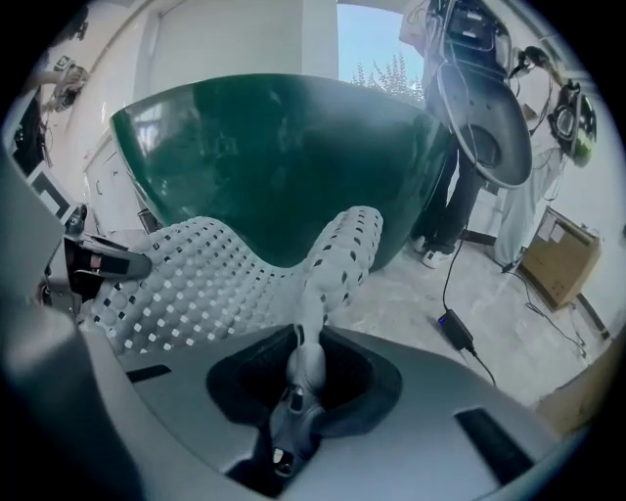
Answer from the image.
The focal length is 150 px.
**Which is nearer in depth, the spot at [381, 257] or the spot at [431, 238]?**
the spot at [381, 257]

**How much distance lies between the spot at [381, 257] and the spot at [423, 270], point to point?**
0.262 meters

**Is the spot at [440, 235] nearer the camera than the spot at [380, 307], or is it the reverse?**
the spot at [380, 307]

**Between the spot at [423, 270] and the spot at [435, 344], which is nearer the lens?**
the spot at [435, 344]

**Find the depth of the spot at [444, 213].**
0.494 meters

**Say how far the spot at [444, 213] is from the spot at [431, 238].**
0.125 meters

